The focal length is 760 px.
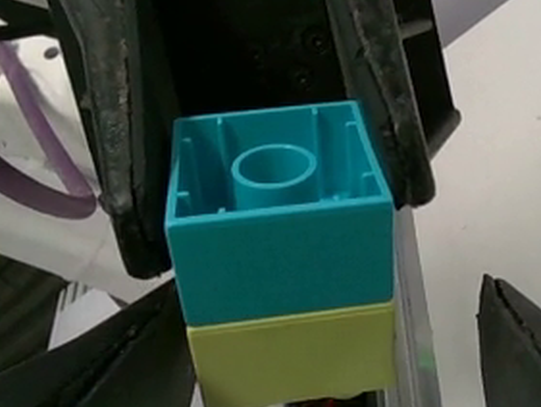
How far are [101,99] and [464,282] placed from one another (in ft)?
1.554

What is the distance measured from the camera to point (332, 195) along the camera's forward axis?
12.3 centimetres

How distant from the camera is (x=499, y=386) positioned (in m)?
0.121

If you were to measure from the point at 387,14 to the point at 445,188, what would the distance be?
0.519m

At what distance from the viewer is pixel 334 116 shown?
0.130 meters

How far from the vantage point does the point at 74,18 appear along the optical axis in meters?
0.141

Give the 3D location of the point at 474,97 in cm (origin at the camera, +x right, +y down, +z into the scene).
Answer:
(18.1, -9.4, 65.4)

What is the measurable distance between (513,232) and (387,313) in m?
0.454

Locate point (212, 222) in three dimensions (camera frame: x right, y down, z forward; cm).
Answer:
(-0.8, 0.3, 11.0)

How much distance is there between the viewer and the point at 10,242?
47.5cm

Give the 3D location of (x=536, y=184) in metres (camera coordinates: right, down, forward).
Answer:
(0.200, -0.015, 0.549)

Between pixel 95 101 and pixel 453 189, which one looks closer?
pixel 95 101

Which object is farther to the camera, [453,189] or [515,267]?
[453,189]

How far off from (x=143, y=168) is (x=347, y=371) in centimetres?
4.7

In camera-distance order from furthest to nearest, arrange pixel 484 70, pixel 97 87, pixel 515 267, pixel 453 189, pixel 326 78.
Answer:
pixel 484 70 → pixel 453 189 → pixel 515 267 → pixel 326 78 → pixel 97 87

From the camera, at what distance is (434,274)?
592 mm

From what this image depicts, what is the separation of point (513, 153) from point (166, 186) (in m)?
0.506

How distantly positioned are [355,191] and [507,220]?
18.36 inches

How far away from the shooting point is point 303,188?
0.383 ft

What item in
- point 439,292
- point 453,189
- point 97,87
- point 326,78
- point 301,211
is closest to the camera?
point 301,211

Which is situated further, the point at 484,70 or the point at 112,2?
the point at 484,70

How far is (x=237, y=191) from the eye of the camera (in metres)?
0.119

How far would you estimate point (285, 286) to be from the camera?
116 millimetres
